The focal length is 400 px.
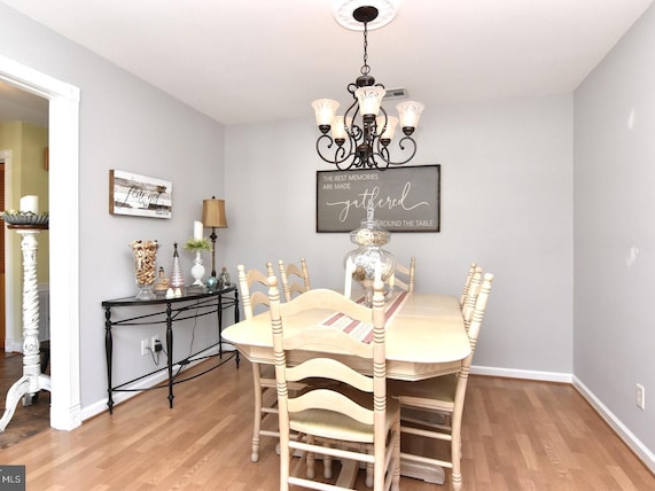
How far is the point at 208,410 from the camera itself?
106 inches

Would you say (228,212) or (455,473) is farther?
(228,212)

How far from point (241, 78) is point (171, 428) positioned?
2.48 meters

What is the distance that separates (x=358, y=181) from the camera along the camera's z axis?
12.4 ft

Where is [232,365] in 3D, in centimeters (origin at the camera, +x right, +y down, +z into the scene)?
(-89, 112, 366)

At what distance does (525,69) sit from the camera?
9.47 feet

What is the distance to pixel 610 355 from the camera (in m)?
2.62

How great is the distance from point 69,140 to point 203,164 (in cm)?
151

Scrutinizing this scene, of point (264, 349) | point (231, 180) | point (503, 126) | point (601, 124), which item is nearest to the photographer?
point (264, 349)

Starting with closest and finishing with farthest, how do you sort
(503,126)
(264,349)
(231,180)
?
(264,349), (503,126), (231,180)

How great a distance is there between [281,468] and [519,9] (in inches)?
99.1

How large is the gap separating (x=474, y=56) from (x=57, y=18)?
99.6 inches

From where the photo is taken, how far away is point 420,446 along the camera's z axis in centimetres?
228

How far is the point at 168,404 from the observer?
2.77 m

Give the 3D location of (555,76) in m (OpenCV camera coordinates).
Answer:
(1.69, -1.25, 3.00)

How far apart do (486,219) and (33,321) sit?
3.52m

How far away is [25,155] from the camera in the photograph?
3992 mm

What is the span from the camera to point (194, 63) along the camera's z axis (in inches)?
107

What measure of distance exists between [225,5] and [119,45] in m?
0.88

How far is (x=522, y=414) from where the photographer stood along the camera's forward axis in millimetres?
2697

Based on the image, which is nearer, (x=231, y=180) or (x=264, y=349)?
(x=264, y=349)

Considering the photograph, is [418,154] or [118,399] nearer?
[118,399]

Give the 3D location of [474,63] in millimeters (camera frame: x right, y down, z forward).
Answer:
(1013, -1259, 2788)
